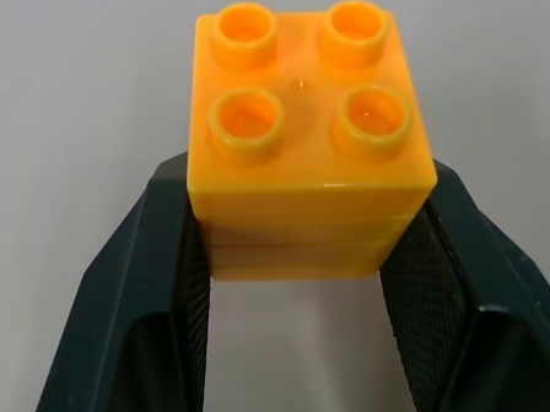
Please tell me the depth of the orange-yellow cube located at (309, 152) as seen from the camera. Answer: 2.6 in
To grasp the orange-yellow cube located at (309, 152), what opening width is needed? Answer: 1.3 in
